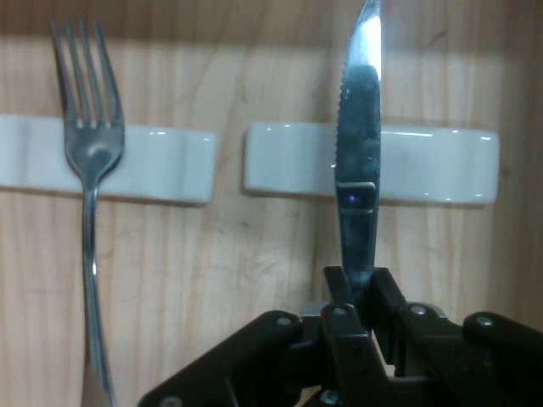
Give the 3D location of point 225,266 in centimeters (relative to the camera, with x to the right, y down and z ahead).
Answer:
(-2.3, 3.1, 25.1)

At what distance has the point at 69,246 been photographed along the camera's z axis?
0.25m

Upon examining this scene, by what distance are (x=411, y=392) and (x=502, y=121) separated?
0.18m

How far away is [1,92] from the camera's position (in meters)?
0.25

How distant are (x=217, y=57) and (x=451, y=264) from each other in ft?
0.49

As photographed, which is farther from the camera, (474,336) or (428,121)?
(428,121)

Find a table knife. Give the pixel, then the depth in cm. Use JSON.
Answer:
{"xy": [361, 153], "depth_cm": 17.6}

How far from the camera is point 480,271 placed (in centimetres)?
24.9

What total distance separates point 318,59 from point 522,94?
98 millimetres

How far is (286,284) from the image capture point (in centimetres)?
25.1

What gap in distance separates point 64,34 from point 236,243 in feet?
0.43

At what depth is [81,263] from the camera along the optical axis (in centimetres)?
25.3

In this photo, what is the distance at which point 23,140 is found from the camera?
9.82 inches

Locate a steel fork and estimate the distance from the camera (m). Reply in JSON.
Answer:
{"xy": [89, 211], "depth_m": 0.250}

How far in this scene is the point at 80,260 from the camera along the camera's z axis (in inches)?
9.96

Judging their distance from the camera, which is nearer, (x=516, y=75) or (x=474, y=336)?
(x=474, y=336)

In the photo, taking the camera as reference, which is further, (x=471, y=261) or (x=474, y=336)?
(x=471, y=261)

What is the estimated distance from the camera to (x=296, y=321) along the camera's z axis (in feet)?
0.44

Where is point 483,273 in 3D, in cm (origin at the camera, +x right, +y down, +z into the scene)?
(10.2, 3.4, 24.9)
